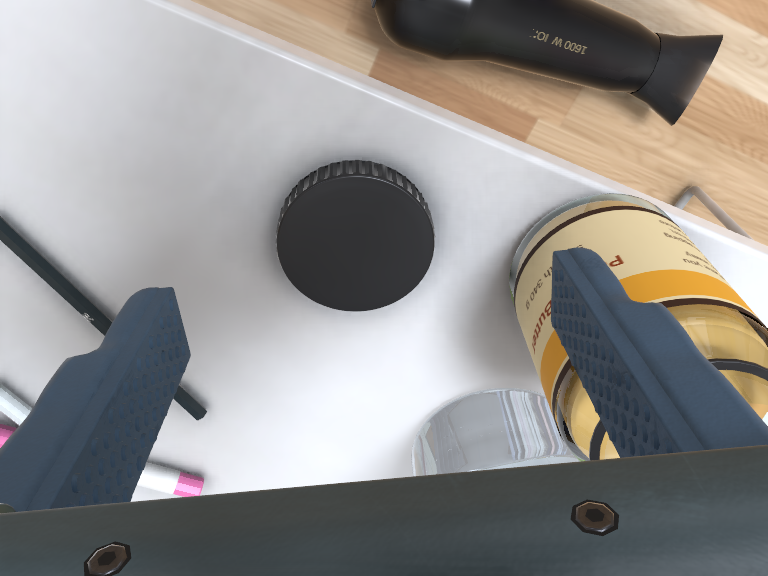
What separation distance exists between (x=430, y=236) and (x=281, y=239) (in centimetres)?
6.2

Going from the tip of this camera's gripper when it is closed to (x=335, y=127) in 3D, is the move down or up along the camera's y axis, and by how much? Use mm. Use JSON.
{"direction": "up", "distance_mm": 68}

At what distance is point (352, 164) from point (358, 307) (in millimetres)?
64

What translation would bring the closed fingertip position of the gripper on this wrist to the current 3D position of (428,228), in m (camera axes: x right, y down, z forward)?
(0.023, -0.028, 0.112)

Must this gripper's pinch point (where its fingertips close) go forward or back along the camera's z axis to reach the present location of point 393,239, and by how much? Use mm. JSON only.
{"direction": "forward", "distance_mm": 114}

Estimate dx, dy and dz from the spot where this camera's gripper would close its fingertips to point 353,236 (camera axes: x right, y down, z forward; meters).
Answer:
(-0.008, -0.025, 0.113)

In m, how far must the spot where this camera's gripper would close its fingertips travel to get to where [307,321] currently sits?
0.16

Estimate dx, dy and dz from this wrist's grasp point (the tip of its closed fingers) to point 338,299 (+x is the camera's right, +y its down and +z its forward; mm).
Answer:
(-16, 1, 130)

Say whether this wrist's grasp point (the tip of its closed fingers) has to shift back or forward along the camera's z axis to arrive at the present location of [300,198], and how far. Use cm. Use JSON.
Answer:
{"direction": "forward", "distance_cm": 10.2}

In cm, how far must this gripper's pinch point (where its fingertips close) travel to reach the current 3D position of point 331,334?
16.1

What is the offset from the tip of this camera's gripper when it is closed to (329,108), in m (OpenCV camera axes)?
(-0.017, -0.074, 0.098)

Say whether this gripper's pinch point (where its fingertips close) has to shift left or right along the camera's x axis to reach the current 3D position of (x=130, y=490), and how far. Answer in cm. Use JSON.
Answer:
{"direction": "left", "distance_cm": 4.2}

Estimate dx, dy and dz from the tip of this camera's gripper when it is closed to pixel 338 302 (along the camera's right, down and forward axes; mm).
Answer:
(-16, 2, 131)

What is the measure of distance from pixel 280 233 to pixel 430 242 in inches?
2.44

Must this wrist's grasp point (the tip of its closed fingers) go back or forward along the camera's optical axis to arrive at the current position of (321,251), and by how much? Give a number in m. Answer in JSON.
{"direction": "forward", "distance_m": 0.116}

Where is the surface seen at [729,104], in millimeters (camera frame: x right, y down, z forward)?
(305, -162, 591)

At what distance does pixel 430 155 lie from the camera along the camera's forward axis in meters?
0.27

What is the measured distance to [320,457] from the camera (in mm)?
369

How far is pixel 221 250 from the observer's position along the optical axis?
0.29m

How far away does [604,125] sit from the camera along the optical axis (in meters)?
0.60
